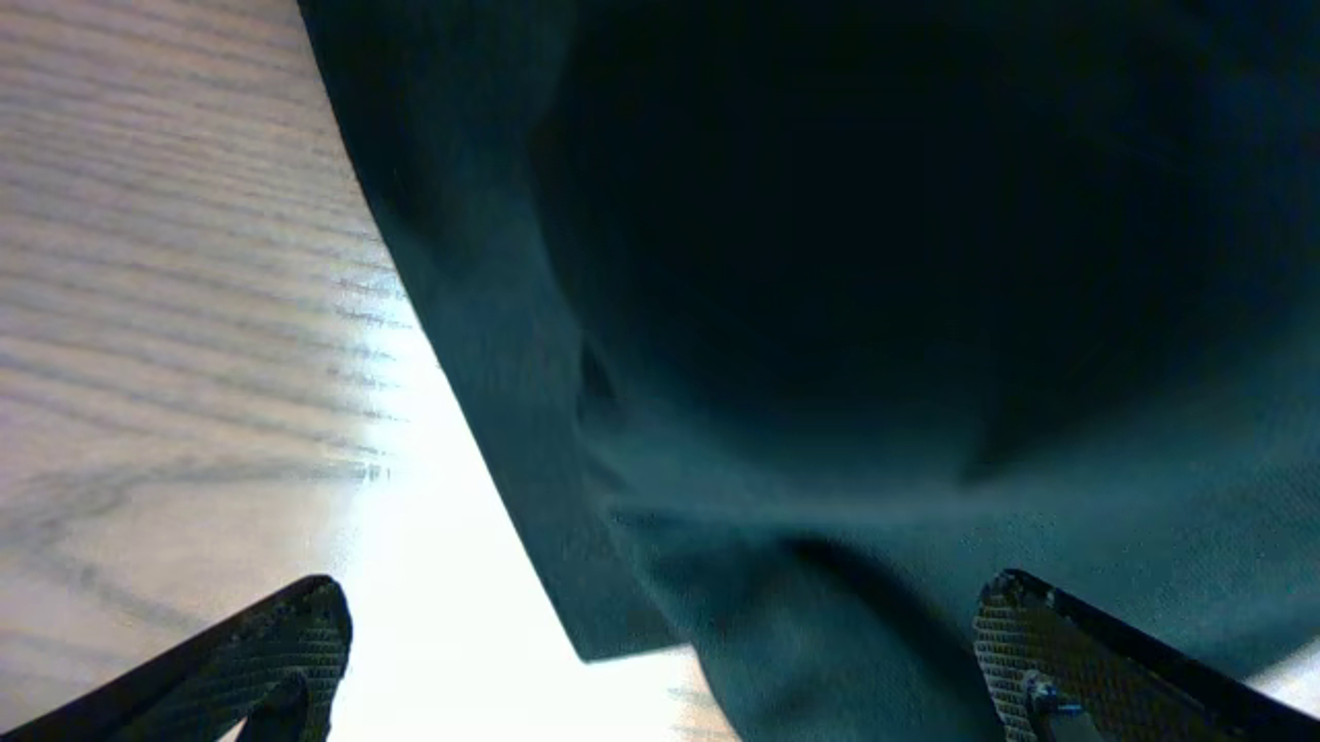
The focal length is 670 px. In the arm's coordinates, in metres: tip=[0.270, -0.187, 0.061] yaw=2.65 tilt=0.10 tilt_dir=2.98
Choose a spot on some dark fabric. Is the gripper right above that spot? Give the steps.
Dark fabric: pixel (918, 229)
Going straight down, the gripper lands at: (633, 412)
Gap right in the image ≈ 0.057 m
Gap up in the image ≈ 0.041 m
Image right, in the arm's axes = (cos(yaw), sin(yaw)) = (cos(2.65), sin(2.65)) = (-0.882, 0.472)
Image up, in the arm's axes = (-sin(yaw), cos(yaw)) = (-0.472, -0.882)
Move = gap right × image right + gap up × image up = 0.057 × (-0.882, 0.472) + 0.041 × (-0.472, -0.882) = (-0.070, -0.009) m
Goal = tip + move = (0.270, -0.187) + (-0.070, -0.009) = (0.200, -0.196) m
Distance to move = √((-0.070)² + (-0.009)²) = 0.071 m
Lined up (within 0.02 m)? 0.071 ≥ 0.02, so no
